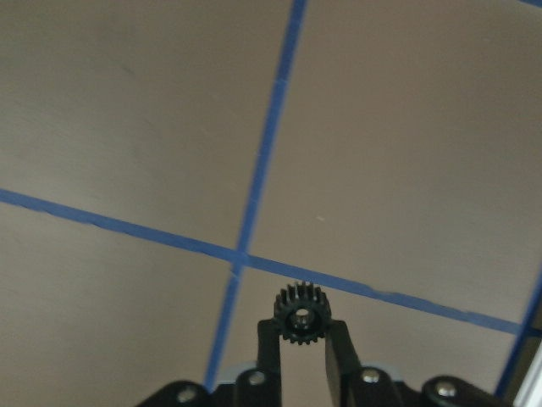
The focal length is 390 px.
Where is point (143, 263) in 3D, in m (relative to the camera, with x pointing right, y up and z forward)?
(-0.102, -0.047, 0.311)

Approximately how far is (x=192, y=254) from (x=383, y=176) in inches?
6.27

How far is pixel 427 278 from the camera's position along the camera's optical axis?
31.4 centimetres

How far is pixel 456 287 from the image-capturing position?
0.316 m

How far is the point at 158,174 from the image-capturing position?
0.299 meters

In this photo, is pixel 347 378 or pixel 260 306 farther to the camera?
pixel 260 306

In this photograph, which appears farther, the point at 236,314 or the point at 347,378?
the point at 236,314

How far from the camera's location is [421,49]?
283 mm

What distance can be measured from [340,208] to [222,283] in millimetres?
111

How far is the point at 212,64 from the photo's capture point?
28.4cm

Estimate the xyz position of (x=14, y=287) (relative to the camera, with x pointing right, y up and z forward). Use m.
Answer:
(-0.207, -0.067, 0.315)

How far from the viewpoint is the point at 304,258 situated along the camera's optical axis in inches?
12.24

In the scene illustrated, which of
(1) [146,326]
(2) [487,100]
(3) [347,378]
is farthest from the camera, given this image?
(1) [146,326]

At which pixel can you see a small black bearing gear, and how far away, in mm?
(301, 316), 166 mm

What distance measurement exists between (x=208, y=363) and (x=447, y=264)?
0.689 ft

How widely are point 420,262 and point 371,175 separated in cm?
8.1

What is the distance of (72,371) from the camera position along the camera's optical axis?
32.8 cm

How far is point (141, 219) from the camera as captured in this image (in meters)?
0.305
